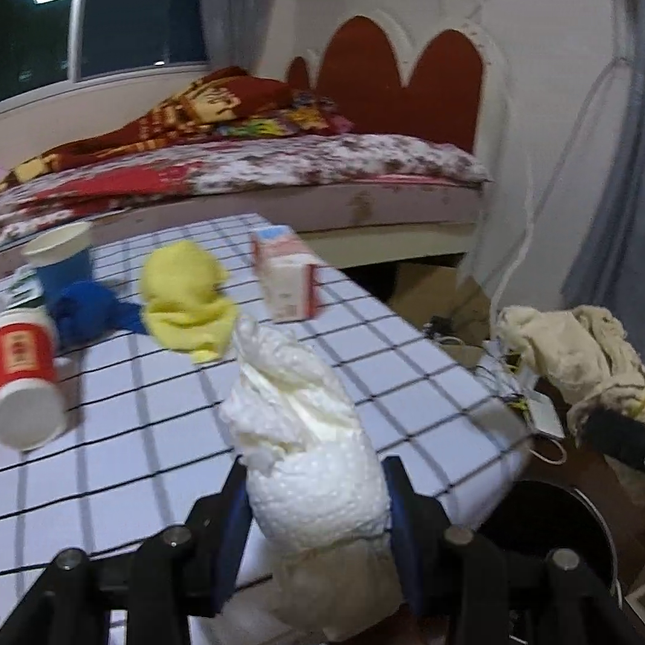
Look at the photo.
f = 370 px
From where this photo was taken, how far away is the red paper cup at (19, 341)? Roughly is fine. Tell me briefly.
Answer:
From the viewpoint of this photo, the red paper cup at (19, 341) is 7 in away.
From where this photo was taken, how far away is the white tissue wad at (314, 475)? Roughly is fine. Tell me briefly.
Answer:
From the viewpoint of this photo, the white tissue wad at (314, 475) is 3 in away.
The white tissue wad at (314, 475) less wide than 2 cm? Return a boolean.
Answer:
false
